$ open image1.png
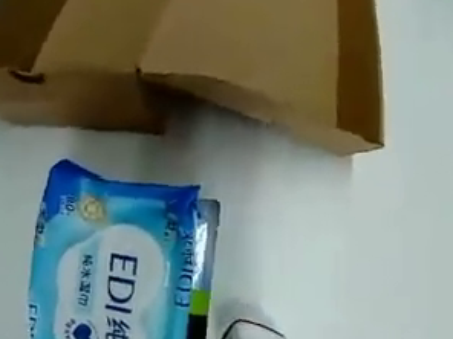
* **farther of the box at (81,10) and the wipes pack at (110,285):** box
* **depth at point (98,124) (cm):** 23
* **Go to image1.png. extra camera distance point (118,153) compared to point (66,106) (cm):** 4
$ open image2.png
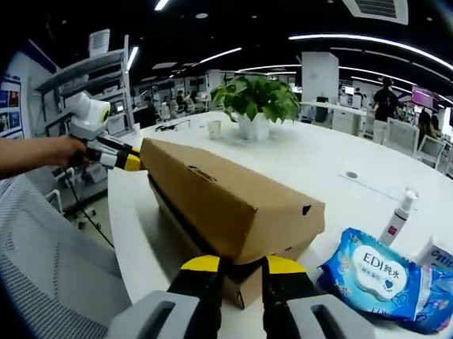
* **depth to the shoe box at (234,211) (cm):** 10
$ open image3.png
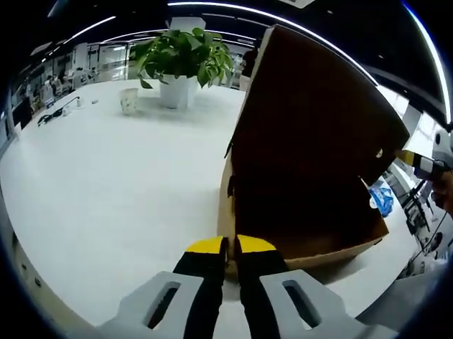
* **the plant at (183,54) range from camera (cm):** 32
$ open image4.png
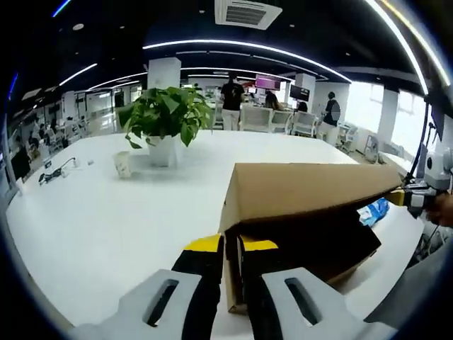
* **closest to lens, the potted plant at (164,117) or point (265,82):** potted plant at (164,117)
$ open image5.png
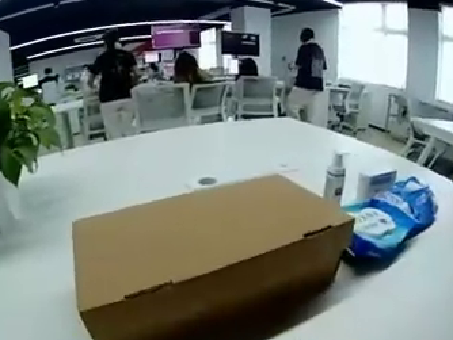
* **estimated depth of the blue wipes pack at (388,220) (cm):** 41
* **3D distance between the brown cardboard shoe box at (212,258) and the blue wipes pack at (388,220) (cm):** 32
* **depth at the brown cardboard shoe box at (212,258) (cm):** 24
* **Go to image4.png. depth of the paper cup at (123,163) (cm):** 42
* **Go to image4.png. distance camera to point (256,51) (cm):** 396
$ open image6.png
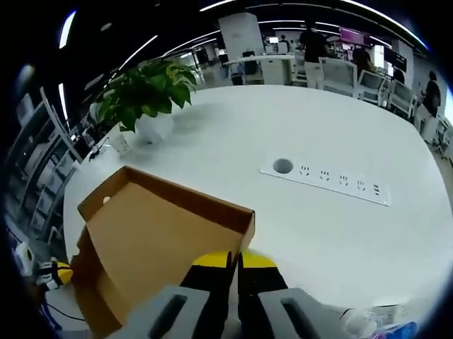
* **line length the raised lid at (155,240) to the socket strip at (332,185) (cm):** 30
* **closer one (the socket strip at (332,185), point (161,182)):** point (161,182)
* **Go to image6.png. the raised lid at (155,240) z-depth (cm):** 17
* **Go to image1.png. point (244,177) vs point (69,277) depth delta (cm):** 6
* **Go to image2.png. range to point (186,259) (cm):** 23
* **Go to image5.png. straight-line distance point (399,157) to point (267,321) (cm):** 83
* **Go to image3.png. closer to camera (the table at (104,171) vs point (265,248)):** point (265,248)
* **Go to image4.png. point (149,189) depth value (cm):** 40
